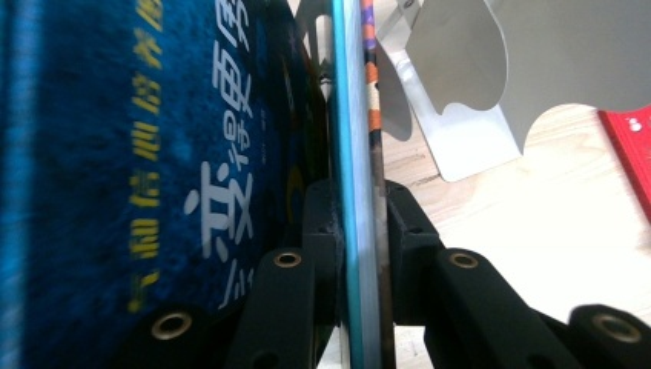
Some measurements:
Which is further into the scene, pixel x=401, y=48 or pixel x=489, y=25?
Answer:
Pixel x=401, y=48
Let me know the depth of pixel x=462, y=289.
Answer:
~6.2 cm
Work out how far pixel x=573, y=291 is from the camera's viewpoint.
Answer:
~31.5 cm
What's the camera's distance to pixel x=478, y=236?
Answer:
~32.4 cm
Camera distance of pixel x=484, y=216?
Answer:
~32.7 cm
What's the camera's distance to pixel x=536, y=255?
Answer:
~32.0 cm
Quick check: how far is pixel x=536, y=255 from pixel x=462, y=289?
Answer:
~31.8 cm
